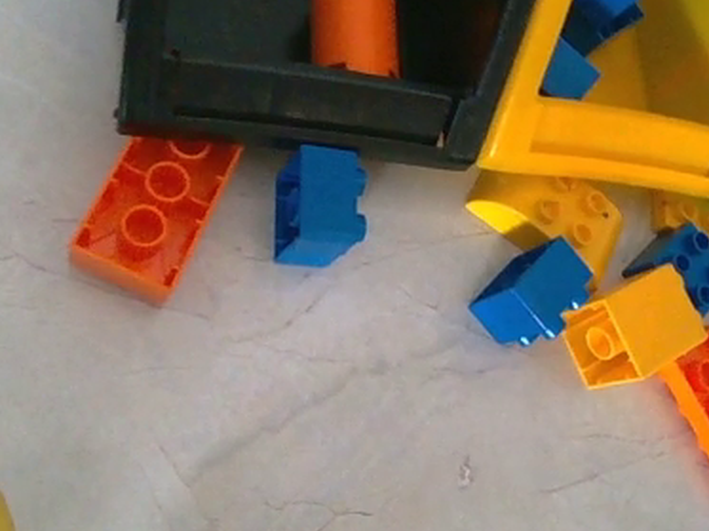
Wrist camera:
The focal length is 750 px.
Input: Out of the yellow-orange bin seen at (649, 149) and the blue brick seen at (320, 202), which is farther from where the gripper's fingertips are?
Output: the yellow-orange bin
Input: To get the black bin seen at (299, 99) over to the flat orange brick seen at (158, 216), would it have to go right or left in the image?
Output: left
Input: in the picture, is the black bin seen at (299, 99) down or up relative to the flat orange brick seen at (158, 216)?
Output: up
